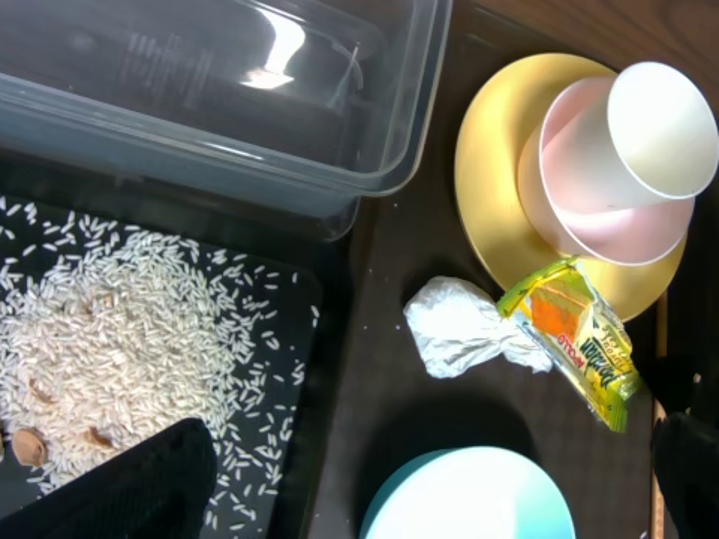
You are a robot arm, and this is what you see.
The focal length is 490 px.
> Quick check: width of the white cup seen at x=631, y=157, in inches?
about 3.7 inches
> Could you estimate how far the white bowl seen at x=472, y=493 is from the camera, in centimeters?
about 27.5 centimeters
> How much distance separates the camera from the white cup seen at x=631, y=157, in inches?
about 10.0 inches
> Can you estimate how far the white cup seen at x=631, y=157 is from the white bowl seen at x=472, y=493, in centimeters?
about 20.3 centimeters
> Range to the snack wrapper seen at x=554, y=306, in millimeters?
about 277 millimeters
